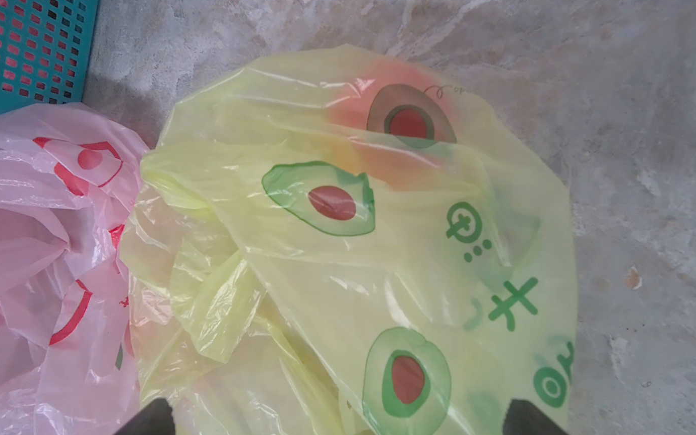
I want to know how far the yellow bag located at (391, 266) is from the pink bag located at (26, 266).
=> about 44.6 centimetres
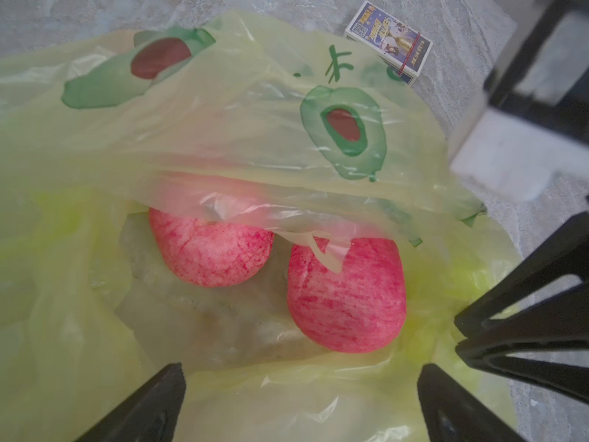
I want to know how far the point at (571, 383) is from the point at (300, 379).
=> about 14.2 centimetres
